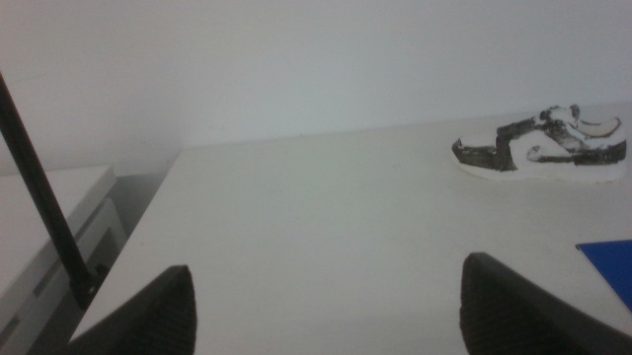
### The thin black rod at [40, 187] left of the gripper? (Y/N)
Y

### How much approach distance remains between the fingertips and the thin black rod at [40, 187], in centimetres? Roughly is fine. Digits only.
29

